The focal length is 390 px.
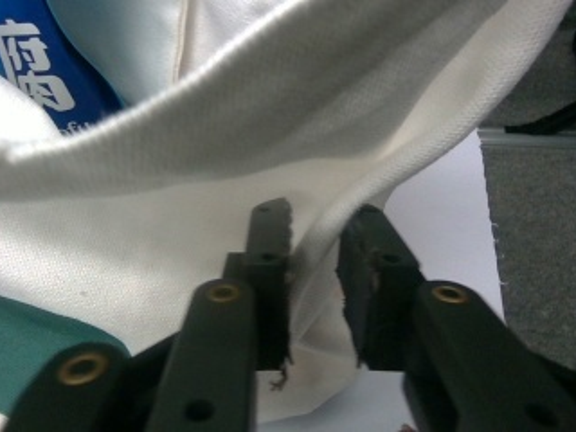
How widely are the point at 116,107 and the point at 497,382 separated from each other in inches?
6.83

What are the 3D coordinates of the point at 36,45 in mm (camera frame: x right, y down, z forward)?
(-96, -65, 145)

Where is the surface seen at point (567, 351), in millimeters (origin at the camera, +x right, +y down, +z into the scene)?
(547, 266, 779)

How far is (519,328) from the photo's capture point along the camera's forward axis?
0.82 meters

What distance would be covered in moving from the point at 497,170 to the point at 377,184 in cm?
116.0

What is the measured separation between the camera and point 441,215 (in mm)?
255

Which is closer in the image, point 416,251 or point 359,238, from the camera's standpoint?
point 359,238

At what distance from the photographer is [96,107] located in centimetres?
16.4

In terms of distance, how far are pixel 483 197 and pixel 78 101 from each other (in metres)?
0.24

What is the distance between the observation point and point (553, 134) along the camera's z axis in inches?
45.66

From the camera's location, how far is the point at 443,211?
0.26m

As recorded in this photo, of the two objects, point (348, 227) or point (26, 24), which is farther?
point (26, 24)

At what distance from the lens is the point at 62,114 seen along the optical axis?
0.16 meters

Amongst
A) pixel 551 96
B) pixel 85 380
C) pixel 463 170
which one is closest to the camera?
pixel 85 380

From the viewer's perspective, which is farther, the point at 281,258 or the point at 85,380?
the point at 281,258

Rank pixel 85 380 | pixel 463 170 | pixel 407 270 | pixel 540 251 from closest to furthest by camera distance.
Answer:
pixel 85 380 < pixel 407 270 < pixel 463 170 < pixel 540 251

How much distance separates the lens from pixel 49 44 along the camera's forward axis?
0.14 m

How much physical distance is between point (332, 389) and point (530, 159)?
1.17m

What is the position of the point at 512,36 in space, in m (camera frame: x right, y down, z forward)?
(0.042, -0.034, 0.075)

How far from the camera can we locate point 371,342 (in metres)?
0.07

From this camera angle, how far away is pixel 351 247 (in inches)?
3.40

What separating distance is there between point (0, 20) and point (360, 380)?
0.726 feet
